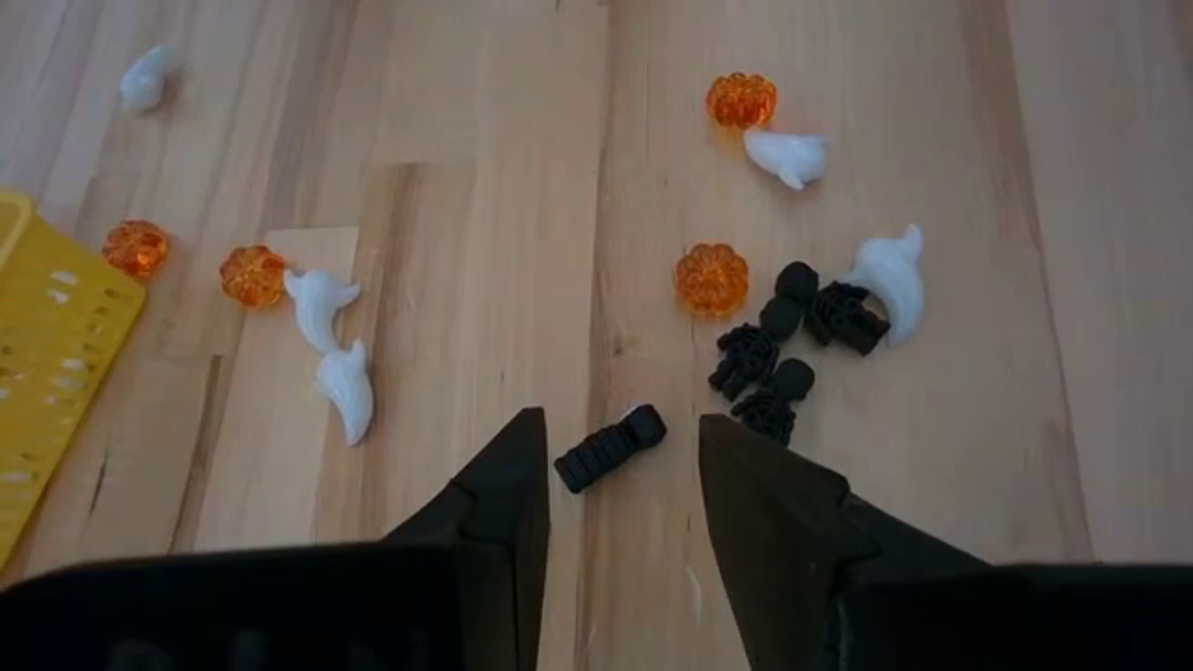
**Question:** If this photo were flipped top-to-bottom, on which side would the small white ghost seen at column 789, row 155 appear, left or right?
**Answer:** right

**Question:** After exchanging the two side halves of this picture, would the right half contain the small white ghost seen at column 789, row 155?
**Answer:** no

